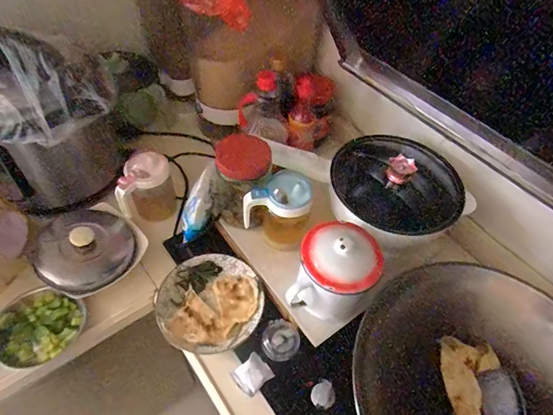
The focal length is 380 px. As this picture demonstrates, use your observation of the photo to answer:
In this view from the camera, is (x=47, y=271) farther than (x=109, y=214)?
No

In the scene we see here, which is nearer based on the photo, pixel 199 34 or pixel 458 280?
pixel 458 280

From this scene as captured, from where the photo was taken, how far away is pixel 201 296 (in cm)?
68.9

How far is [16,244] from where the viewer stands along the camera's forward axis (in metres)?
0.668

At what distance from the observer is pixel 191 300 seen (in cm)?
67.0

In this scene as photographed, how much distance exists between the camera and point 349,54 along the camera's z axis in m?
0.754

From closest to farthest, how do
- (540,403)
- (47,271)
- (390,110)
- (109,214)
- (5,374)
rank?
(540,403) → (5,374) → (47,271) → (109,214) → (390,110)

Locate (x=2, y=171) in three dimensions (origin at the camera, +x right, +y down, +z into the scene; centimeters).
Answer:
(-45.4, -5.9, 63.5)

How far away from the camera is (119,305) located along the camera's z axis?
67.6cm

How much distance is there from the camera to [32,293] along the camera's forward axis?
650 mm

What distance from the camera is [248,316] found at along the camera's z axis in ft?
2.153

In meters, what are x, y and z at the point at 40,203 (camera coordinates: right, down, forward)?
(-0.446, -0.007, 0.723)

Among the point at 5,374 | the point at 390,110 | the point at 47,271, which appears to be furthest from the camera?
the point at 390,110

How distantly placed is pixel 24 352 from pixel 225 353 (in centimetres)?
31.7

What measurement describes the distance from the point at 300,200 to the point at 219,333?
26.2 centimetres

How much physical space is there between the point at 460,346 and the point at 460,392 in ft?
0.215

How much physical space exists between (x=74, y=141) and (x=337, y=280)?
505 mm

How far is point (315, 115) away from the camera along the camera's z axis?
0.846m

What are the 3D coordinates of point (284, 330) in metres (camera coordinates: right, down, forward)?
(0.014, 0.207, 0.642)

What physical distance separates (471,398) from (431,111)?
0.514 metres

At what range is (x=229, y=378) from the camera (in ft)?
2.014

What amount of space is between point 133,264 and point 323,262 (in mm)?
351
